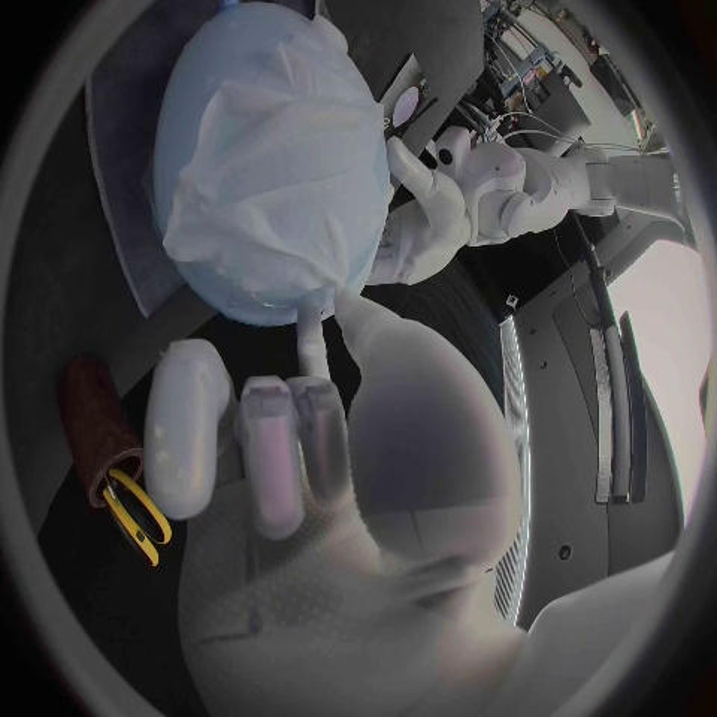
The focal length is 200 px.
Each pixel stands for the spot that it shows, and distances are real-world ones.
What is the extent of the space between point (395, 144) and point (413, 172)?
0.028 meters

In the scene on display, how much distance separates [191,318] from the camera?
0.252m

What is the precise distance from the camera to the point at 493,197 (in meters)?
0.179

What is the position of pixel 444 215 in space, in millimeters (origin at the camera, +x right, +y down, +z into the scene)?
(97, -121, 183)

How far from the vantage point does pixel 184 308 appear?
0.228 metres

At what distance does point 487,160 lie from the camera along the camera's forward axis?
16.0 cm

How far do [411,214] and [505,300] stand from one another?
2.905 m

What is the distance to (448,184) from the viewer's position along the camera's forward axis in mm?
162

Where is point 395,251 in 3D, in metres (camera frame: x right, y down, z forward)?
(0.052, -0.106, 0.235)

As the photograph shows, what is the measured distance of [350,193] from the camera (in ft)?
0.327

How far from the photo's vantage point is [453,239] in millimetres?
208

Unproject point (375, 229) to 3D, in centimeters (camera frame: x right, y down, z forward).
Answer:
(1.5, -7.0, 12.7)

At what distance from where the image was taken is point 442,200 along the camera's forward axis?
16.8 centimetres

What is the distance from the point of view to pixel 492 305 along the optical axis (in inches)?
92.86

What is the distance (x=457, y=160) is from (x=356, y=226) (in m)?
0.176
